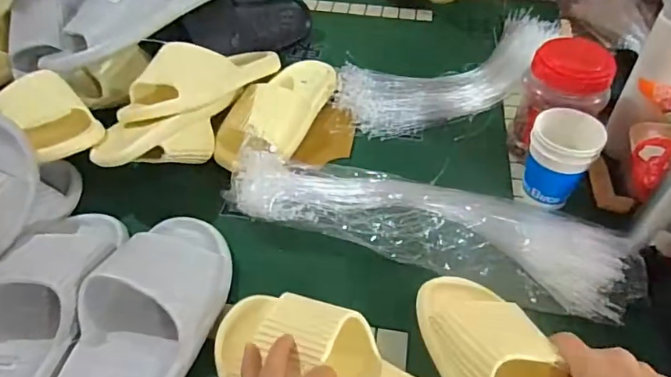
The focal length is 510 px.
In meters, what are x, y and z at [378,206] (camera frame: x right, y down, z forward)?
(0.048, 0.020, 0.556)

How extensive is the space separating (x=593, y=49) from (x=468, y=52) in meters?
0.30

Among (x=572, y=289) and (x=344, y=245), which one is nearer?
(x=572, y=289)

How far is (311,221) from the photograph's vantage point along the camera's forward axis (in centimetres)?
53.7

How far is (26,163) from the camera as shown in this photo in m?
0.53

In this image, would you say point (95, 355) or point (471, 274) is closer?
point (95, 355)

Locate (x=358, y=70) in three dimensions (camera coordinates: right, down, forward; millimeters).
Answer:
(36, -182, 782)

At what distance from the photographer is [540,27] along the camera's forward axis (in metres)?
0.88

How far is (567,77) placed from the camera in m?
0.58

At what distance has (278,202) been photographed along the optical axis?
533 mm

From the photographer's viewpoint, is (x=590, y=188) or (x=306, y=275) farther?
(x=590, y=188)

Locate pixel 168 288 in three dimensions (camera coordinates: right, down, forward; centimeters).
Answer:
(-15.0, 9.0, 45.5)

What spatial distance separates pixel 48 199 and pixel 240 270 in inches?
9.40

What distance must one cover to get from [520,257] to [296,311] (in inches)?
8.94

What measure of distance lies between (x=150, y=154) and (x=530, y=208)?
434mm

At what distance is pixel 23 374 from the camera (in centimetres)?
42.5

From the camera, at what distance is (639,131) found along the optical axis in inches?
23.05

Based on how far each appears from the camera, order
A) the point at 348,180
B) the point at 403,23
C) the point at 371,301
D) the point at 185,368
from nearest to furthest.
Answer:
the point at 185,368 → the point at 371,301 → the point at 348,180 → the point at 403,23

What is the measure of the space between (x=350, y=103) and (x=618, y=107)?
34.6 centimetres

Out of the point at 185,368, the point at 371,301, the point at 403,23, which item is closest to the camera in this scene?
the point at 185,368

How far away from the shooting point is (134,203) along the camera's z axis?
597 millimetres

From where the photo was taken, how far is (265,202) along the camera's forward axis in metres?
0.53

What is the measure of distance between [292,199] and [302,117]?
163 millimetres
